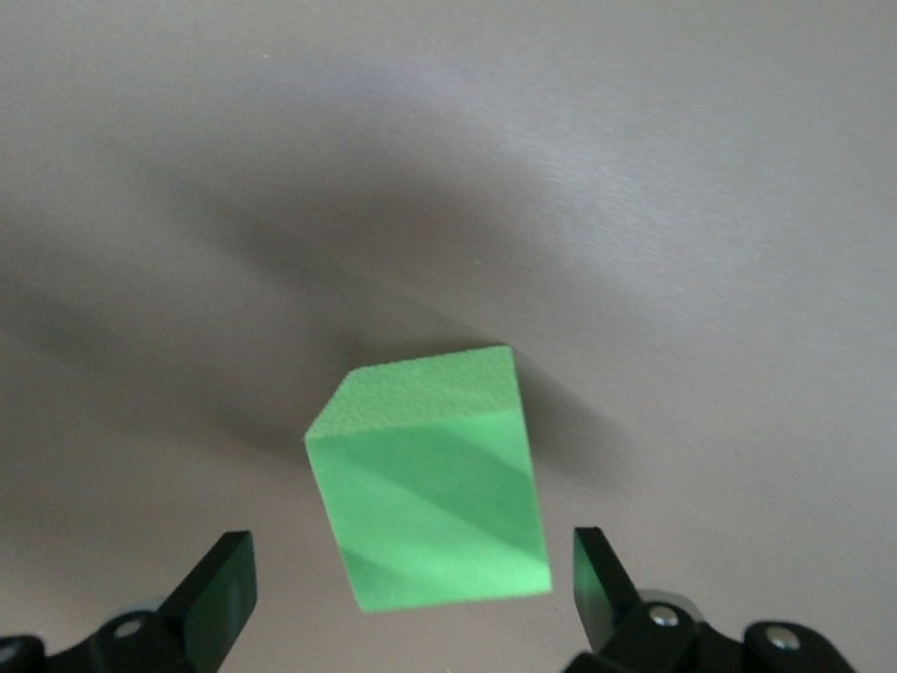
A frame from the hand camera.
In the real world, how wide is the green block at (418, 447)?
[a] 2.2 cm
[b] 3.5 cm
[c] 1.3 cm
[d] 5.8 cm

d

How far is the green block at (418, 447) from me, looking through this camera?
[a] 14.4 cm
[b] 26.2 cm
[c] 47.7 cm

a

